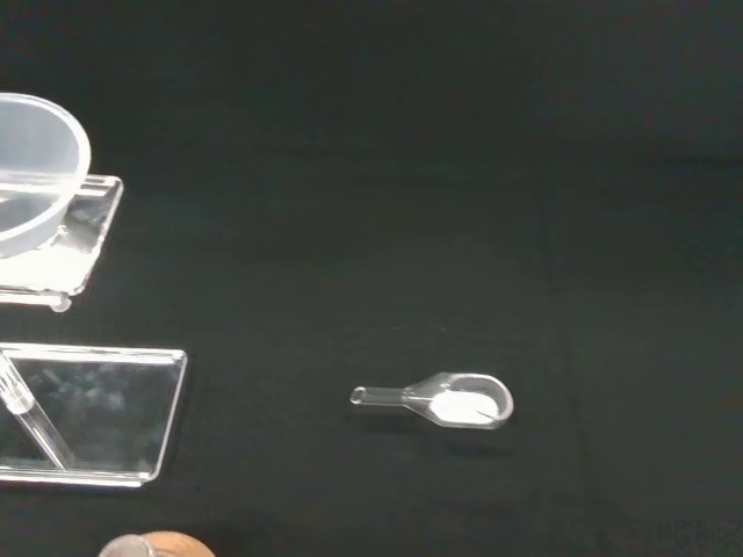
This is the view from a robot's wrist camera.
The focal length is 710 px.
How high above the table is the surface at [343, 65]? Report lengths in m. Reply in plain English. Its height is 0.056 m.
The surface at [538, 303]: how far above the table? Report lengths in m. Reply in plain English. Its height is 0.000 m.
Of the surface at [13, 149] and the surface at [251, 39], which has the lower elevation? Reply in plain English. It's the surface at [251, 39].
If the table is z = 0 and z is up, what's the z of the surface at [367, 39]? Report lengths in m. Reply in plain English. Its height is 0.083 m.
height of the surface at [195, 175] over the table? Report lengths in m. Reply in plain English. It's 0.000 m up.
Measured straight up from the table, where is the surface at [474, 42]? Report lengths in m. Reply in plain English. Its height is 0.085 m.
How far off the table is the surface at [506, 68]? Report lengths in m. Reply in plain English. It's 0.062 m up.
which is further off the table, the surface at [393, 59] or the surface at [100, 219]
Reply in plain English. It's the surface at [100, 219].
